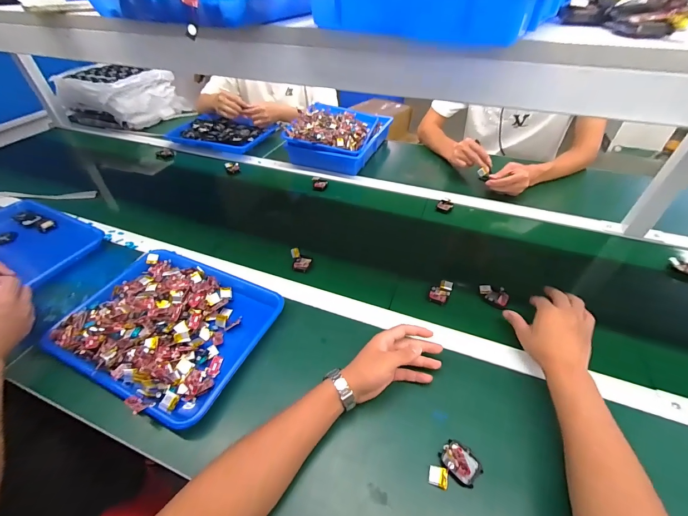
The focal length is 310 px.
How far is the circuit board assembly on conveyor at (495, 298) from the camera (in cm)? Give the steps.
Opposite edges: (479, 292), (509, 298)
True size: about 5.9 cm
Apparent size = sqrt((509 - 479)^2 + (298 - 292)^2) = 31 px
Depth = focal length * true size / apparent size = 310 * 5.9 / 31 = 59.0 cm
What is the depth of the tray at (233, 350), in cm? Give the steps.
Opposite edges: (70, 312), (214, 402)
True size: about 29.8 cm
Apparent size = sqrt((214 - 70)^2 + (402 - 312)^2) = 170 px
Depth = focal length * true size / apparent size = 310 * 29.8 / 170 = 54.3 cm
